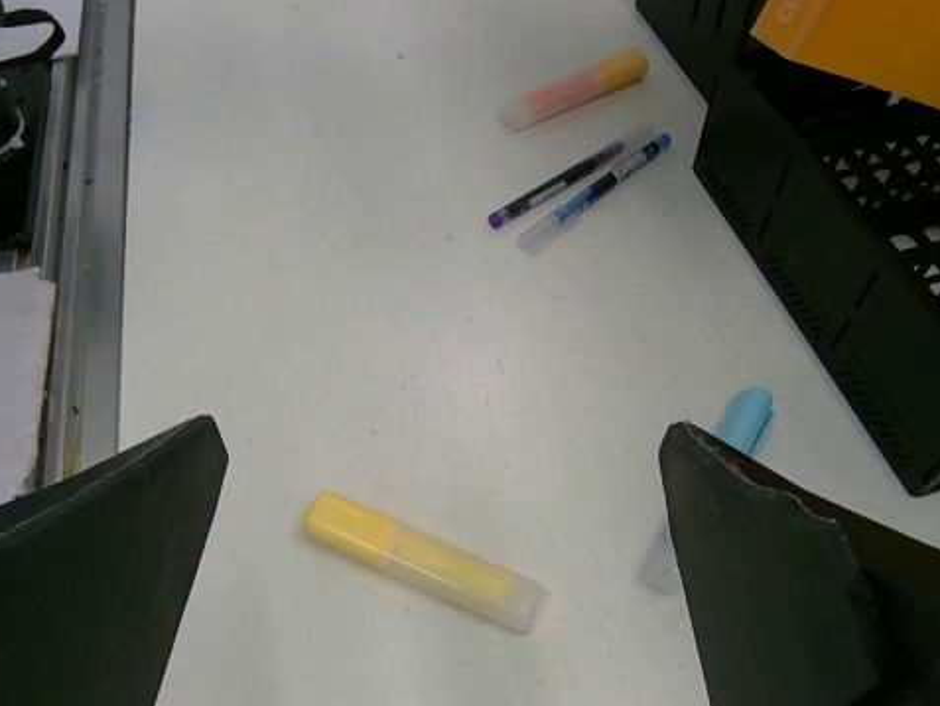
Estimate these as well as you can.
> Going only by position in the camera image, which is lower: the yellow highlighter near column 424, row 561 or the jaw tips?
the yellow highlighter near column 424, row 561
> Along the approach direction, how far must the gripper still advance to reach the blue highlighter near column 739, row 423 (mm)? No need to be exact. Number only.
138
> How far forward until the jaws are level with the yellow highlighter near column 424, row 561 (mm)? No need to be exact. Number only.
69
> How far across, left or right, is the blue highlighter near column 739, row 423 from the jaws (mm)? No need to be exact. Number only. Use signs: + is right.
139
